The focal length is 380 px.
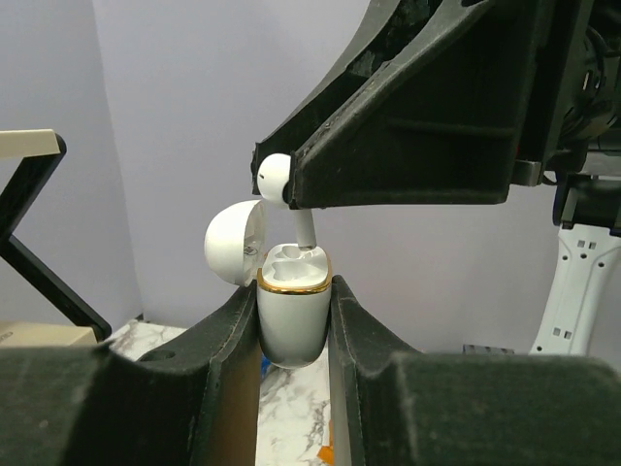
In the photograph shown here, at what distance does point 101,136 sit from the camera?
30.63 inches

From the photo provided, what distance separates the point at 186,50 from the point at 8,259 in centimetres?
49.4

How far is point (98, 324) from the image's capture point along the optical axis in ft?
1.366

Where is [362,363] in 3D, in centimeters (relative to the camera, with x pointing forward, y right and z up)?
(6.8, 0.9, -2.3)

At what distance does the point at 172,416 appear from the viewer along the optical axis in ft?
0.165

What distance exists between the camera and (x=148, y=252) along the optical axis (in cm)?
88.1

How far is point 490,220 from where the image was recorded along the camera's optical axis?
0.670 metres

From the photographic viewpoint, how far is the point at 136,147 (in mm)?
807

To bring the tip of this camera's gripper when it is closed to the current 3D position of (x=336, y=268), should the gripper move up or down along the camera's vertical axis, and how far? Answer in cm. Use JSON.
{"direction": "down", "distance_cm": 4.3}

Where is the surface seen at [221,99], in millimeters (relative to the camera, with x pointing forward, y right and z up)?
(728, -176, 266)

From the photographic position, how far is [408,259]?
72.8cm

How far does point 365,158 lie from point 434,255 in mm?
643

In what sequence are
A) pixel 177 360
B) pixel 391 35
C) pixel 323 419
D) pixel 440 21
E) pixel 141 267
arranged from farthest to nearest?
pixel 141 267 > pixel 323 419 > pixel 391 35 > pixel 440 21 > pixel 177 360

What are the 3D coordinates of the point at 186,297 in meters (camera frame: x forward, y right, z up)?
(0.893, -0.297, -0.141)

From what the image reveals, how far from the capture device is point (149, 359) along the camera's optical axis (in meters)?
0.072

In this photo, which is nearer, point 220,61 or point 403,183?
point 403,183

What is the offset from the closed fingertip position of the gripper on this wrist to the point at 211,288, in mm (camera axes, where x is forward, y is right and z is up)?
(717, -227, -98)

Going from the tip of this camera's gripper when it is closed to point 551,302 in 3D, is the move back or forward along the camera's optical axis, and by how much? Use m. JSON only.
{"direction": "forward", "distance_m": 0.277}

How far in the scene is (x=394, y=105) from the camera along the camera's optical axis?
10.9 cm

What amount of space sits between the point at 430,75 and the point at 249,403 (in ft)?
0.349

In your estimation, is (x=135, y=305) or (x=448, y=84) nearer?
(x=448, y=84)

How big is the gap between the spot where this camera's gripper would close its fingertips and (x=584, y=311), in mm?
399

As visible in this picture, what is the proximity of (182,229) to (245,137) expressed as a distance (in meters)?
0.257

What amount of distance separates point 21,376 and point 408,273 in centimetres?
73.5

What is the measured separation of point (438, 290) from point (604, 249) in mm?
345

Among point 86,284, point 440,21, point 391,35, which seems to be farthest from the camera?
point 86,284

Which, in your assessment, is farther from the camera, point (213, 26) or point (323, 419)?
point (213, 26)
